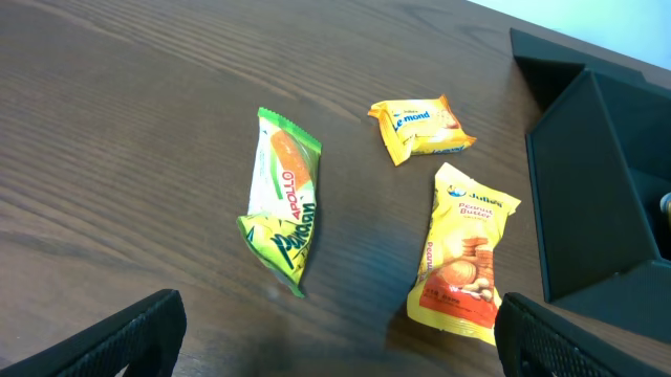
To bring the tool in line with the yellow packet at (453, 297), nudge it right.
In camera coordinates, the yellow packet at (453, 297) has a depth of 19.8 cm.
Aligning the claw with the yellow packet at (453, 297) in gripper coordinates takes 6.8 cm right and 7.2 cm down.
